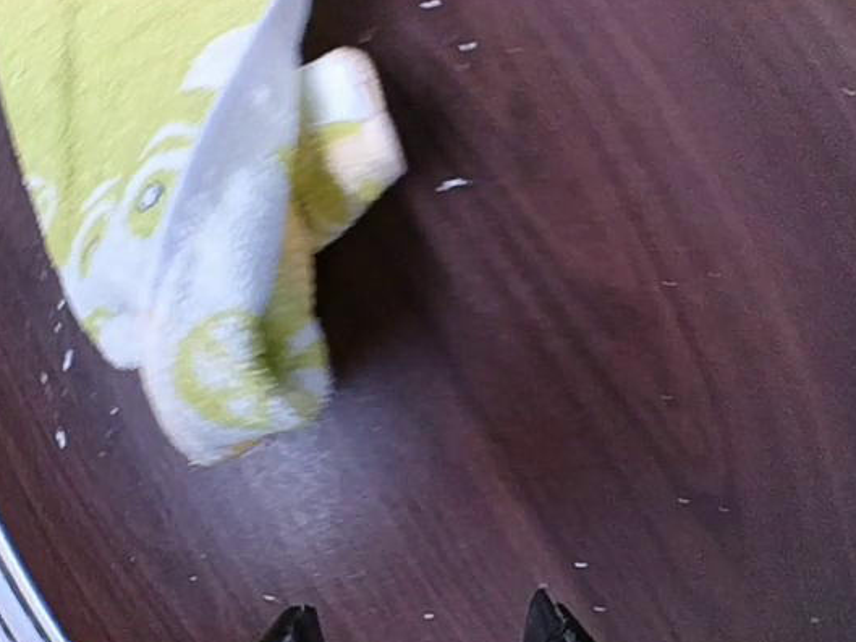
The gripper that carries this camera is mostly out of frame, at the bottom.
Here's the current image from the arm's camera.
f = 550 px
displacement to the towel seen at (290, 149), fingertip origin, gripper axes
3.3 cm left, 7.9 cm up, 7.4 cm forward.

